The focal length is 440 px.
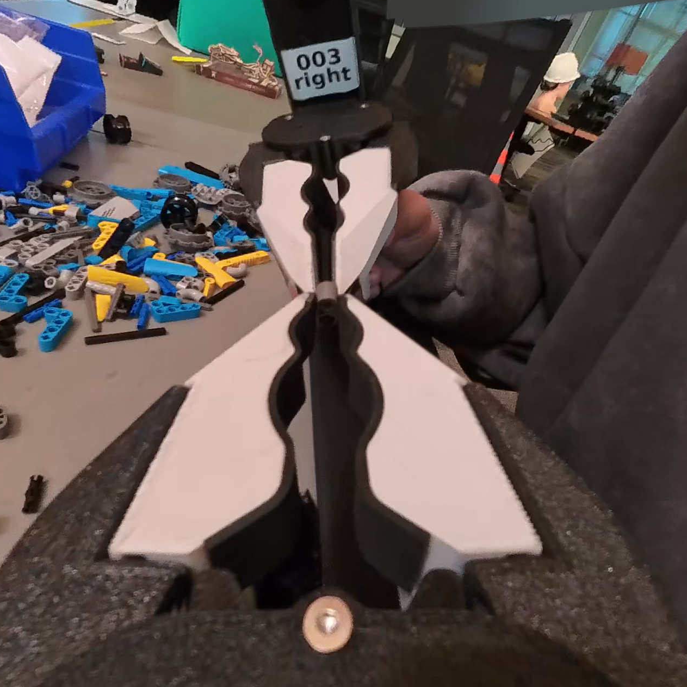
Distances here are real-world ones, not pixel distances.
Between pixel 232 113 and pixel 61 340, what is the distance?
657 millimetres

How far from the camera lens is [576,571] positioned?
6.2cm

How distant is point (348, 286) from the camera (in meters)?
0.162

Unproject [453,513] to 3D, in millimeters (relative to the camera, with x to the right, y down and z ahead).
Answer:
(17, 26, 69)

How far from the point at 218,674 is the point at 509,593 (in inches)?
1.48

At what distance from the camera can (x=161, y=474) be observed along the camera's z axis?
0.242 ft

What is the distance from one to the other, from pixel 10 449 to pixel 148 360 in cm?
8.4

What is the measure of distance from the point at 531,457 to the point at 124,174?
49.7 cm

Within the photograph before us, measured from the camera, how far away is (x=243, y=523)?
6.6 centimetres

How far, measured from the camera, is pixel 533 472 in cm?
7.6

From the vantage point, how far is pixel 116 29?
107.7 cm

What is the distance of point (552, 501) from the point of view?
0.071 meters

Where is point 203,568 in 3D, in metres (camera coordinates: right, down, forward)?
(-0.020, 0.032, 0.062)

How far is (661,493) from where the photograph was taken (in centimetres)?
17.3

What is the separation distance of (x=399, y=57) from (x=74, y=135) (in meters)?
1.155

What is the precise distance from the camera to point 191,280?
1.079ft

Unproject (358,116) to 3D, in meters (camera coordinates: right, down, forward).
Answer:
(0.007, -0.125, 0.240)
